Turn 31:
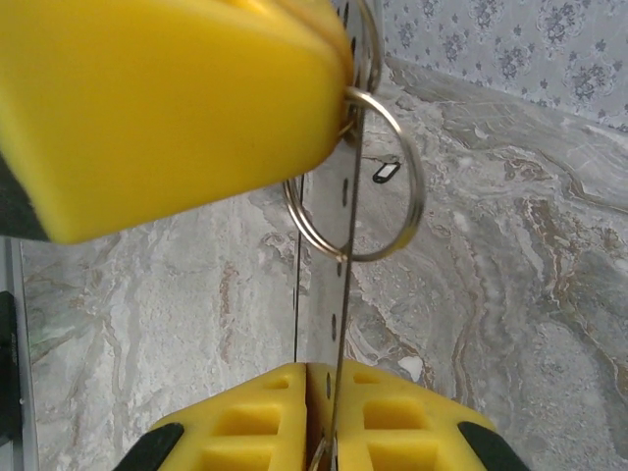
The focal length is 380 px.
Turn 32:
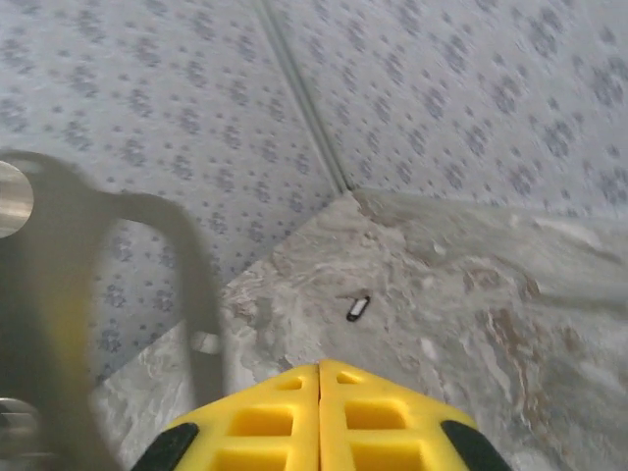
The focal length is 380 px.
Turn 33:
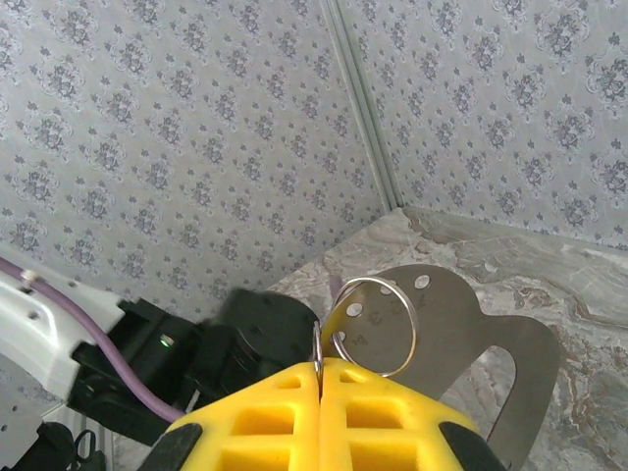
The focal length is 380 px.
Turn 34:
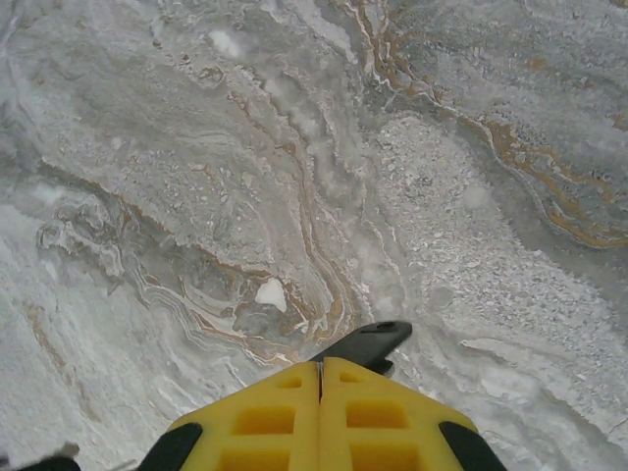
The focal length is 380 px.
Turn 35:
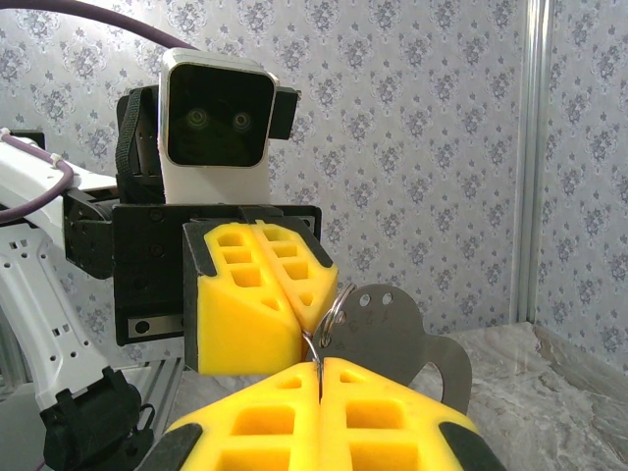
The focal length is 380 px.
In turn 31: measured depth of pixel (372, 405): 7 centimeters
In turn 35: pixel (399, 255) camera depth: 79 centimeters
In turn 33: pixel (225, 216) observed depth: 79 centimeters
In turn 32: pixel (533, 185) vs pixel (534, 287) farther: Pixel (533, 185)
